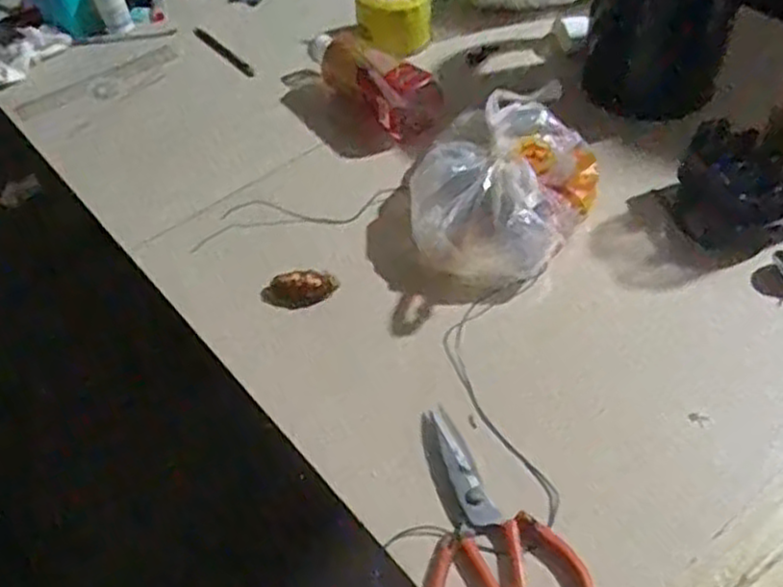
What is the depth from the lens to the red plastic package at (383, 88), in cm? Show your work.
Edge pixels: (321, 34), (433, 127)
True size across the line of sight ~ 16.0 cm
Size in pixels = sqrt((433 - 321)**2 + (127 - 34)**2) = 146 px
Focal length ~ 770 px
Depth = focal length * true size / size in pixels = 770 * 16.0 / 146 = 84.4 cm
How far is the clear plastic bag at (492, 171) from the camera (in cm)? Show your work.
Edge pixels: (502, 90), (502, 285)
True size across the line of sight ~ 18.2 cm
Size in pixels = 285 - 90 = 195 px
Depth = focal length * true size / size in pixels = 770 * 18.2 / 195 = 71.9 cm
